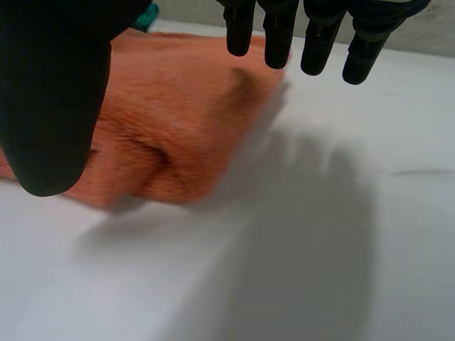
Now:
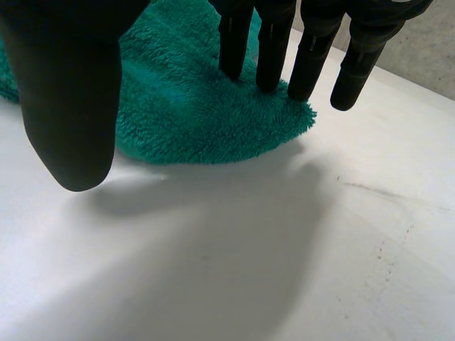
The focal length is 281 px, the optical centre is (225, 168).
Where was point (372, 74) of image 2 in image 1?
hidden
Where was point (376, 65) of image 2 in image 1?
hidden
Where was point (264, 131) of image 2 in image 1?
moved
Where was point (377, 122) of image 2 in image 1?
[386, 101]
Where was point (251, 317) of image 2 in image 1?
out of view
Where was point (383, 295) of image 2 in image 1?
out of view
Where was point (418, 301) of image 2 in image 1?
out of view
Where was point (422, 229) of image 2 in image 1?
out of view
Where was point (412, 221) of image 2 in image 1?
out of view
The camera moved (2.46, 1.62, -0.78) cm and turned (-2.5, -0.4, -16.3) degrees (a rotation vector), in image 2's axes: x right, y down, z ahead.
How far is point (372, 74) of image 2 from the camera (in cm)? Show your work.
Same point in image 1: hidden, so can't triangulate
Depth ≈ 50.2 cm
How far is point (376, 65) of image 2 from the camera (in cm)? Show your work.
Same point in image 1: hidden, so can't triangulate
Depth ≈ 60.0 cm
